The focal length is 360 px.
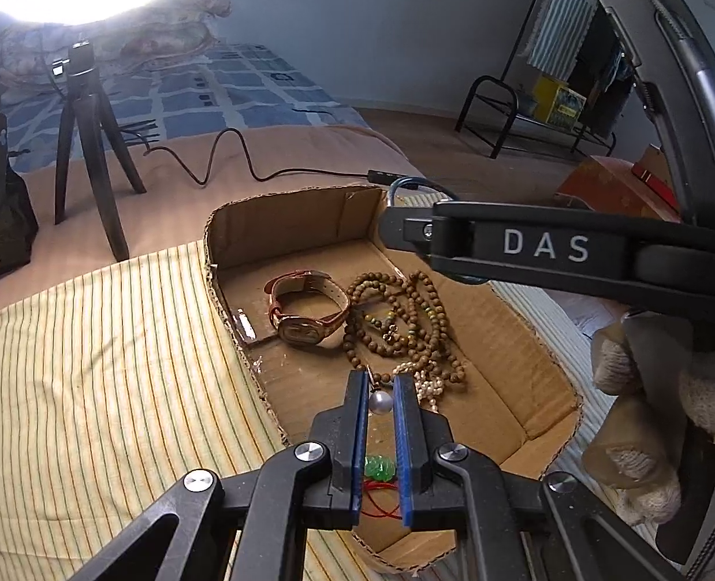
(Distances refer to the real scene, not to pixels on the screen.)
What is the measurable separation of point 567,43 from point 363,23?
115.5cm

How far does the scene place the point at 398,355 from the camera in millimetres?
268

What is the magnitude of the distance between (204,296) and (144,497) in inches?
6.36

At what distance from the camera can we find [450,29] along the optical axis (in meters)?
1.514

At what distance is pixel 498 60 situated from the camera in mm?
1777

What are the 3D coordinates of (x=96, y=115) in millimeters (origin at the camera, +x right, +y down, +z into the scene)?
(-230, -151, 219)

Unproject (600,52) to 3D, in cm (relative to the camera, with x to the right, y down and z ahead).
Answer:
(138.7, -140.0, 134.9)

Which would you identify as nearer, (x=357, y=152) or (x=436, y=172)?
(x=357, y=152)

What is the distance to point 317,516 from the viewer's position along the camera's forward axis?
0.062 meters

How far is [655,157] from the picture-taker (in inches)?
47.19

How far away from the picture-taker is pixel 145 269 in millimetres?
271

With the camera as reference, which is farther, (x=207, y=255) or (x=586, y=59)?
(x=586, y=59)

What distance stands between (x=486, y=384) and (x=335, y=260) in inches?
6.67

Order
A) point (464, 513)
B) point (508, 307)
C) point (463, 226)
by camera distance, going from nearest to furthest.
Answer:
point (464, 513), point (463, 226), point (508, 307)

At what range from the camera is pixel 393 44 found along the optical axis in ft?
4.923

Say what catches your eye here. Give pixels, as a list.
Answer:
- pearl (379, 401)

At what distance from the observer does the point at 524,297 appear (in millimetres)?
362

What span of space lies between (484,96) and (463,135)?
26.0 centimetres
